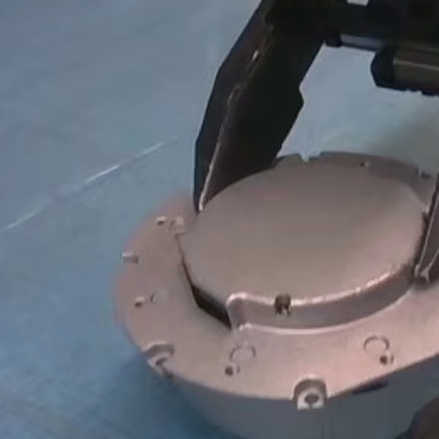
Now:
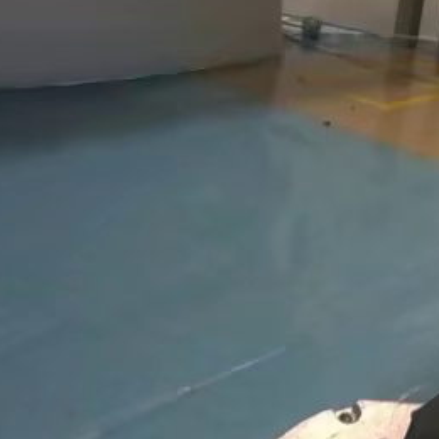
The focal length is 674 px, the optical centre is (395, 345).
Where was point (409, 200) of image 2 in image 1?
out of view
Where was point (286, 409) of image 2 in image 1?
hidden
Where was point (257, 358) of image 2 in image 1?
[185, 149]
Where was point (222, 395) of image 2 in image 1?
[153, 184]
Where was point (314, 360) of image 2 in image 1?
hidden
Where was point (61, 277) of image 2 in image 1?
out of view
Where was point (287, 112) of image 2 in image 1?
out of view
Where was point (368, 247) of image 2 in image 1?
hidden
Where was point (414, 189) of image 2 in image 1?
out of view
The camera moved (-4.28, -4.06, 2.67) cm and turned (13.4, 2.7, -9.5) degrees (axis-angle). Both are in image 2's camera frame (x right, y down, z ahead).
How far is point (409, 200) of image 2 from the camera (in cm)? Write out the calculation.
In image 1: out of view, so can't triangulate
Depth by eye ≈ 50.2 cm
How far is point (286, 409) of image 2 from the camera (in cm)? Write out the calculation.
In image 1: hidden, so can't triangulate
Depth by eye ≈ 27.3 cm
